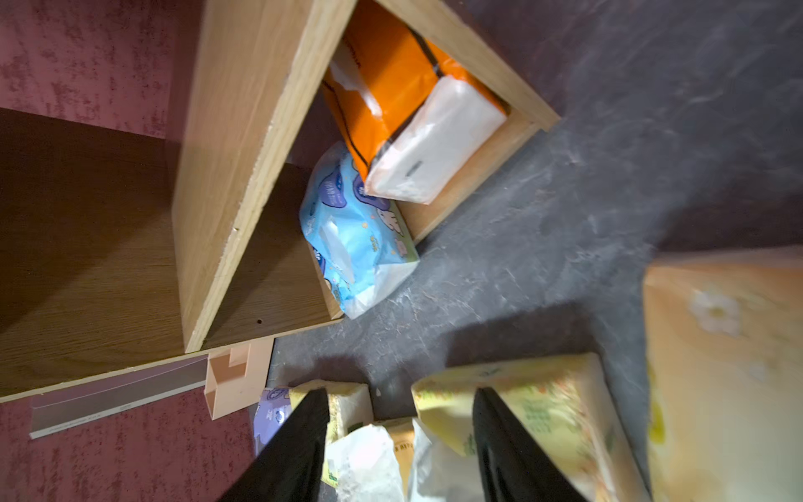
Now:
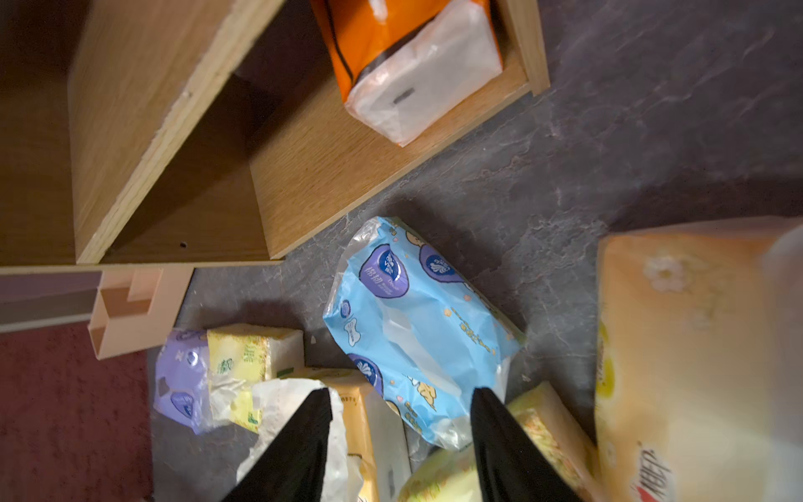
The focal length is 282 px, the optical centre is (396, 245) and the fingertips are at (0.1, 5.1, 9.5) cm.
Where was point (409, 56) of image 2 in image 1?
[409, 137]
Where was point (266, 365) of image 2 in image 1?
[337, 422]
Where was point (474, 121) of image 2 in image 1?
[489, 169]
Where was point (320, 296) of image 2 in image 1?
[379, 349]
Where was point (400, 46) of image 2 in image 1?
[400, 132]
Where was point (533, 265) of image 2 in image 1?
[581, 300]
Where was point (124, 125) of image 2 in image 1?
[202, 249]
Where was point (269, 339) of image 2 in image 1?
[337, 397]
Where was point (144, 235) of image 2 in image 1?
[230, 319]
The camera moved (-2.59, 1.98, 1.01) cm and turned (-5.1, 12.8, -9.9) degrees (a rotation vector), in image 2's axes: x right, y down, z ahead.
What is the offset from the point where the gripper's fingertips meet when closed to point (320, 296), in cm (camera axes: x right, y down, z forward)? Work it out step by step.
In image 1: (379, 349)
Lens distortion: small
Without the rotation = (379, 349) rotated by (5.1, -12.8, 9.9) degrees = (299, 315)
Disparity in x = 299 - 320 = -21 px
Pixels from centre = 299 - 396 = -97 px
Depth = (focal length · move right - pixels from centre · move ahead) / disparity = (282 · (-2.59) - (-97) · 1.01) / (-21) = (-730.38 - (-97.97)) / (-21) = -632.41 / (-21) = 30.1 cm
Right of the camera ≈ -8.1 cm
Down from the camera ≈ 5.1 cm
From the fingertips = (right, down, depth) - fingertips = (-8.1, 5.1, 30.1) - (0.1, 5.1, 9.5) = (-8.2, 0.0, 20.6) cm
Between the fingers? no
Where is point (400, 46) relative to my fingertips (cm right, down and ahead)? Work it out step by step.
In image 1: (400, 132)
Lens distortion: small, but non-square pixels can throw off triangulation
Depth by eye ≈ 15.3 cm
Right of the camera ≈ 0.2 cm
Down from the camera ≈ -10.1 cm
From the fingertips = (right, down, depth) - fingertips = (0.2, -10.1, 15.3) - (0.1, 5.1, 9.5) = (0.1, -15.2, 5.8) cm
Between the fingers? no
